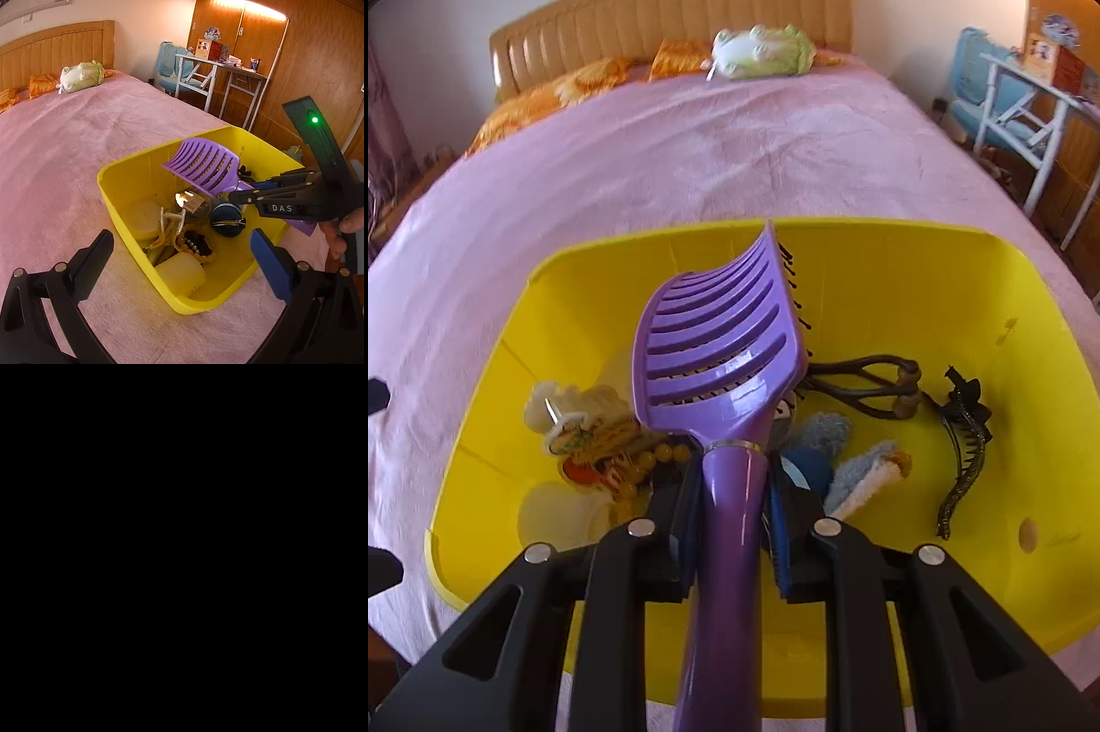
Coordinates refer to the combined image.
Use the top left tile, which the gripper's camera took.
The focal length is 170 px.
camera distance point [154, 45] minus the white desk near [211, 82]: 0.530 metres
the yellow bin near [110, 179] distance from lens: 0.240 metres
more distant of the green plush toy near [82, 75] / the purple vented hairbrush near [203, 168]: The green plush toy
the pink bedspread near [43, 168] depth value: 0.337 metres
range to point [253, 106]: 1.550 metres
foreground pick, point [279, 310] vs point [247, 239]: Point [279, 310]
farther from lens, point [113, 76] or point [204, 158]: Point [113, 76]
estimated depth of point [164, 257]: 0.238 metres
